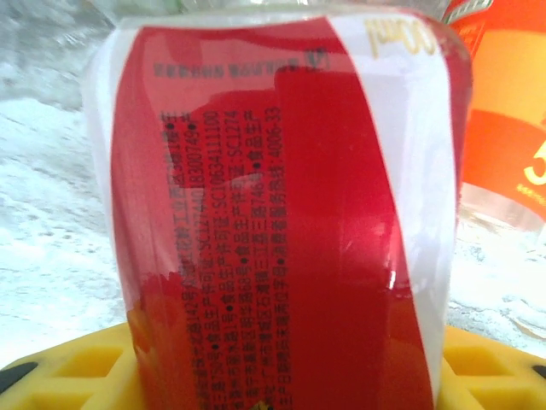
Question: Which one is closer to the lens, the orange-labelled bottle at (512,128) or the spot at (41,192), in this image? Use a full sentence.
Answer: Measured from the camera, the closer of the orange-labelled bottle at (512,128) and the spot at (41,192) is the orange-labelled bottle at (512,128).

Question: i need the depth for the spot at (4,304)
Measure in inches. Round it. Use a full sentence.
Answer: Measured from the camera, the spot at (4,304) is 6 inches away.

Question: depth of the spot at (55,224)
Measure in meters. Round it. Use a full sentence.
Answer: The distance between the lens and the spot at (55,224) is 0.15 meters.

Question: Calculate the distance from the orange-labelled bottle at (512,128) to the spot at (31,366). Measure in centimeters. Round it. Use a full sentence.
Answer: In the real scene, the orange-labelled bottle at (512,128) and the spot at (31,366) are separated by 14 centimeters, point to point.

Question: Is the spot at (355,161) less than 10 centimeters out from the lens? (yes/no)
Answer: yes

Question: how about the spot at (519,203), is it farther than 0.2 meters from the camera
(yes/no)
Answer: no

